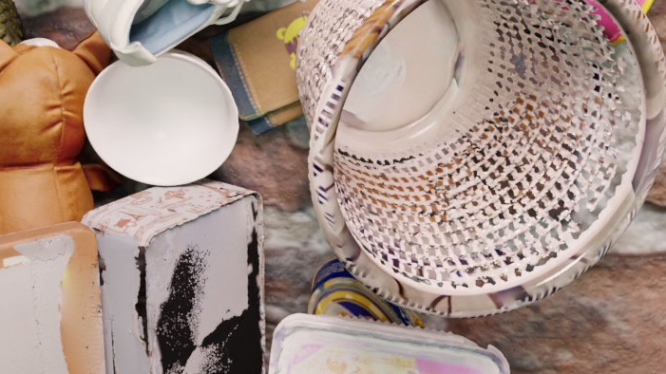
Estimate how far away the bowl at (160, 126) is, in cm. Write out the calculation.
Opposite edges: (83, 118), (239, 118)
True span ≈ 12.3 cm
Apparent span = 239 - 83 = 156 px
Focal length ≈ 870 px
Distance from the camera = focal length · true span / apparent span = 870 · 12.3 / 156 = 68.6 cm
